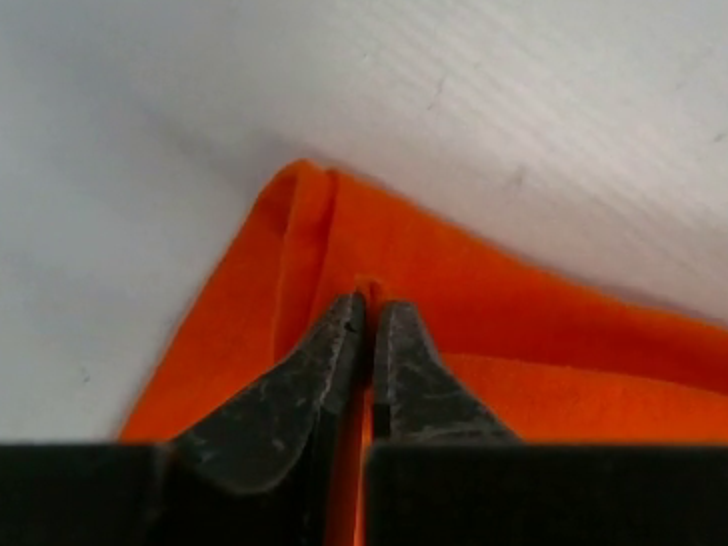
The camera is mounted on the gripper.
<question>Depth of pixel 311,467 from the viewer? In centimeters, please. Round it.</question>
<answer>8cm</answer>
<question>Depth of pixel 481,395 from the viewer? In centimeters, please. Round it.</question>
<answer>21cm</answer>
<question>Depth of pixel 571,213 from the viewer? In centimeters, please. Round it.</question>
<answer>21cm</answer>
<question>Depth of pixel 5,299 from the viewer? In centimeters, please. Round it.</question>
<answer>20cm</answer>
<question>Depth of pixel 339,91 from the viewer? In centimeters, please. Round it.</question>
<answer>19cm</answer>
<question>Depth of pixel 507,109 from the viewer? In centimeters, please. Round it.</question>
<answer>20cm</answer>
